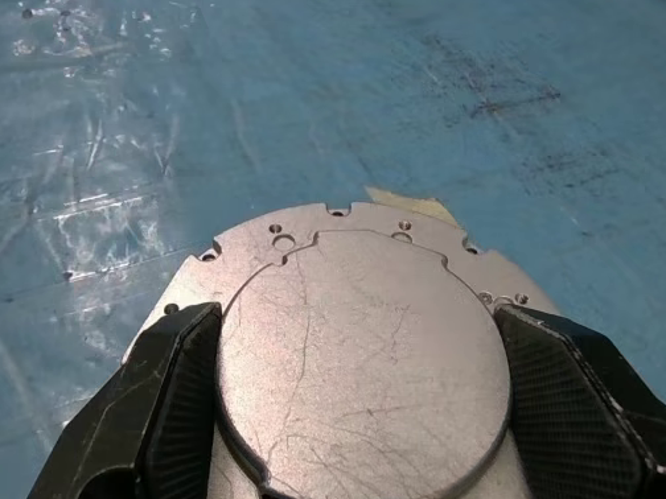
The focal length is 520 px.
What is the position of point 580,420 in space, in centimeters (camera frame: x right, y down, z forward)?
(3.5, 2.4, 7.6)

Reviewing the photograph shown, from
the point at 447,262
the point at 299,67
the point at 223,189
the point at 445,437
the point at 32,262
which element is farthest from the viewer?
the point at 299,67

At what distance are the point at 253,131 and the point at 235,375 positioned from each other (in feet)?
0.457

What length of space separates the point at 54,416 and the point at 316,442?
0.081 m

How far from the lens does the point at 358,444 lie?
83 millimetres

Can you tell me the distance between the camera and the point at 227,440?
8.6 cm

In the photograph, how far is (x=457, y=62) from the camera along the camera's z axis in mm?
267

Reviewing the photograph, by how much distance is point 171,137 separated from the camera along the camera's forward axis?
0.662 ft

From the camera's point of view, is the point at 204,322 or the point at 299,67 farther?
the point at 299,67

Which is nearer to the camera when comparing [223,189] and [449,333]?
[449,333]

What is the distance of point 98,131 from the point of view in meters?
0.199

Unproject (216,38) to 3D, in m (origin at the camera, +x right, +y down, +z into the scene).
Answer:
(-0.058, -0.104, 0.257)

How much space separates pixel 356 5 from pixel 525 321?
0.840ft

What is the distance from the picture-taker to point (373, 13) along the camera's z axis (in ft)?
0.971

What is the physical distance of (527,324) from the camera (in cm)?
9.4

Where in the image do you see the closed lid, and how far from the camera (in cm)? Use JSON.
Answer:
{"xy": [362, 386], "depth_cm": 9.0}

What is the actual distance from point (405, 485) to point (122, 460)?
4.3 cm

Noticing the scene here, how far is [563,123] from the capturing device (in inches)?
9.47
